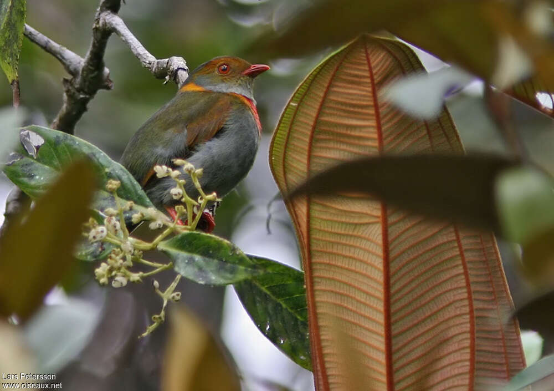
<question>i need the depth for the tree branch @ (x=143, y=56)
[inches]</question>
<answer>30.0</answer>
